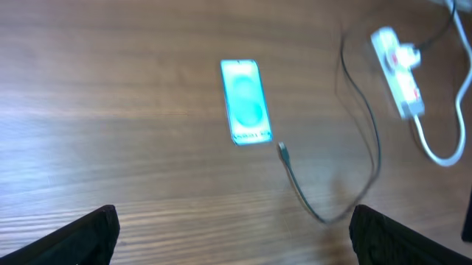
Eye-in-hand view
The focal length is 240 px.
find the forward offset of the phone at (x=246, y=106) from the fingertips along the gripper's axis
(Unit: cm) 31.4
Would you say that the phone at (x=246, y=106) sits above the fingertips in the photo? yes
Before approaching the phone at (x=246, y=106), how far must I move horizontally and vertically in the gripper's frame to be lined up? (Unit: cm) right 1.7, down 6.5
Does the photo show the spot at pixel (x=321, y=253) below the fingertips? yes
